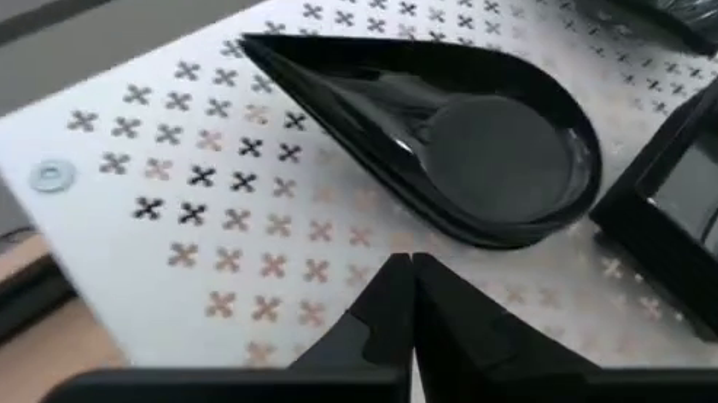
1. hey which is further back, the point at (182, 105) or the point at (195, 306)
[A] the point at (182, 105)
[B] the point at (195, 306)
[A]
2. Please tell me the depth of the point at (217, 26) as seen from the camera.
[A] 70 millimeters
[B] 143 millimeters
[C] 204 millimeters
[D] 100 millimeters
[B]
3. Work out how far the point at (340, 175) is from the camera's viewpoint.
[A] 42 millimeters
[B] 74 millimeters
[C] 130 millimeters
[C]
